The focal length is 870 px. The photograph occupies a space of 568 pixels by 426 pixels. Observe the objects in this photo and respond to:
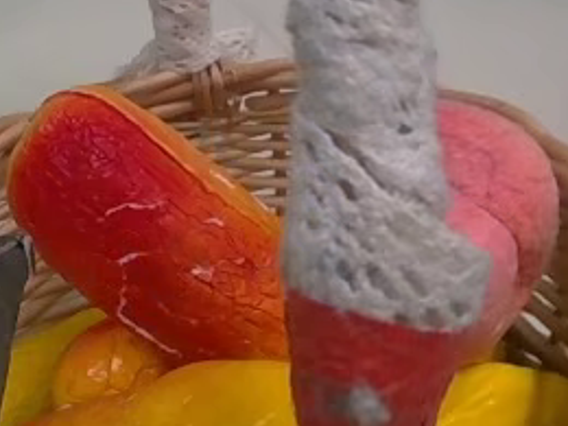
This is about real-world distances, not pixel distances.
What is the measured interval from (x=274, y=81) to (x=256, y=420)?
0.136 metres

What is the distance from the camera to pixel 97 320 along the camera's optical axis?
0.225 m

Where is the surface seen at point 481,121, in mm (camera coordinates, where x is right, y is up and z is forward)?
(36, 17, 157)

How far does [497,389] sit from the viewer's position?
18.1 centimetres

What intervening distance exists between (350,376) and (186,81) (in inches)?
7.66

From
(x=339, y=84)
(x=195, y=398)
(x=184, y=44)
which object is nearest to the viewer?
(x=339, y=84)

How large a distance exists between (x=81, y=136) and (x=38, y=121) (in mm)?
14

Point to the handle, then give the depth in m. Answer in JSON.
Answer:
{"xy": [348, 66], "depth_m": 0.073}

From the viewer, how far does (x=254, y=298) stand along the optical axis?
19.3 centimetres

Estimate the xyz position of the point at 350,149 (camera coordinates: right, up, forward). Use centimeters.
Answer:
(0.6, 0.5, 7.4)

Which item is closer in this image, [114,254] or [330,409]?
[330,409]

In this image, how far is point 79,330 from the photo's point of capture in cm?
22.3

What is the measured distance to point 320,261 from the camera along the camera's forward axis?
76mm

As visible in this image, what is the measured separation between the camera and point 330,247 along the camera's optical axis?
76mm

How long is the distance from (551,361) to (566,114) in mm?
256

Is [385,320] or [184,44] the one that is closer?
[385,320]

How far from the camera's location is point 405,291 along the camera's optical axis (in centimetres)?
7.7

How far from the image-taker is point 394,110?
0.074 m
